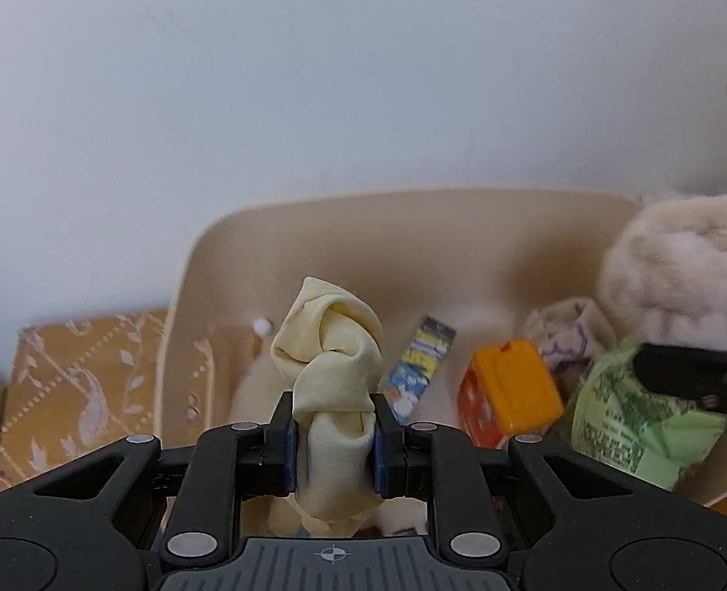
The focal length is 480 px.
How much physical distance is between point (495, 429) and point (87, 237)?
304mm

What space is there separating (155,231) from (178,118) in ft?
0.31

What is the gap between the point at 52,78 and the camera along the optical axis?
21.6 cm

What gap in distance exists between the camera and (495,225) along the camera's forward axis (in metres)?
0.29

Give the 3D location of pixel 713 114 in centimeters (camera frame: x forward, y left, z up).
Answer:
(31.6, -31.6, 15.8)

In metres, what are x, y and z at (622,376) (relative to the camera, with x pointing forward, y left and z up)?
(0.209, -0.129, -0.040)

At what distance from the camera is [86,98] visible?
234 millimetres

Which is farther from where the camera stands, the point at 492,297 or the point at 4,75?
the point at 492,297

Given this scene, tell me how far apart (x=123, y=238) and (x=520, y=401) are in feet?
0.95

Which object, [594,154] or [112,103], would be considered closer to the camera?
[112,103]

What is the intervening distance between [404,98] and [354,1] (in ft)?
0.24

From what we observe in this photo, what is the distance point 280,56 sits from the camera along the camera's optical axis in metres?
0.25

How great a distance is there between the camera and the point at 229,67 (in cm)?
24.4

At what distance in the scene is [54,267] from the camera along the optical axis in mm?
318

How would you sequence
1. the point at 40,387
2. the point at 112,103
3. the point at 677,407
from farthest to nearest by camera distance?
the point at 40,387
the point at 112,103
the point at 677,407

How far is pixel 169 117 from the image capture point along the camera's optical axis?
0.26m

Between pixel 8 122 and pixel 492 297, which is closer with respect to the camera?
pixel 8 122

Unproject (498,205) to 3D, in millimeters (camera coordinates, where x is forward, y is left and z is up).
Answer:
(280, -83, 54)

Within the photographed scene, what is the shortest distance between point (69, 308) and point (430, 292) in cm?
30.1

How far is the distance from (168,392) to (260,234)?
0.364 ft

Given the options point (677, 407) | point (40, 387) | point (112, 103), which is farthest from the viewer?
point (40, 387)

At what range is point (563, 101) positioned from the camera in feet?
0.97

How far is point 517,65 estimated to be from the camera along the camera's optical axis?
10.66 inches
